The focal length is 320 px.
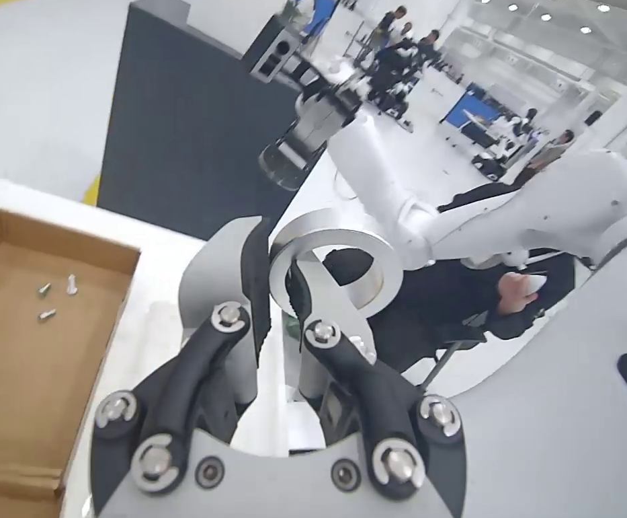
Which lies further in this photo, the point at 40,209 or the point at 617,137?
the point at 617,137

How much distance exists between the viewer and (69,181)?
59.99 inches

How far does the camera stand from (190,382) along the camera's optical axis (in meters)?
0.07

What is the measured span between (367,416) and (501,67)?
756.6 cm

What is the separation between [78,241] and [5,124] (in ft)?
5.98

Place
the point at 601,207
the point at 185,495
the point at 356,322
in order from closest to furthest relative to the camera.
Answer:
1. the point at 185,495
2. the point at 356,322
3. the point at 601,207

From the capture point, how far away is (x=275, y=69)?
368 millimetres

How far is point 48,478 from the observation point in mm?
272

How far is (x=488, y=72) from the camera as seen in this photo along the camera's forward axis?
19.635 feet

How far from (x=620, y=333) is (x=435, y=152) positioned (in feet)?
18.78

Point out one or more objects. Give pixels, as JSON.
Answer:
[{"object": "flat metal ring", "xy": [336, 271]}]

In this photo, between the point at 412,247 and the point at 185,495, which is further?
the point at 412,247

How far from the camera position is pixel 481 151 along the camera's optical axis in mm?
5744

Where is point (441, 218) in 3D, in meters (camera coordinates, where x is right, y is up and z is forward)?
(0.228, 0.073, 0.598)

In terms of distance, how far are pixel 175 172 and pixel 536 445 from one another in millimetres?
1263

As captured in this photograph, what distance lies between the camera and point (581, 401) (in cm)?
30.9

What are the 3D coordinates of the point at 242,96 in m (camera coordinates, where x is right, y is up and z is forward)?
(-0.234, 0.538, 1.024)

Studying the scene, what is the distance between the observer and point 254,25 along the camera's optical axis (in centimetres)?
95.2
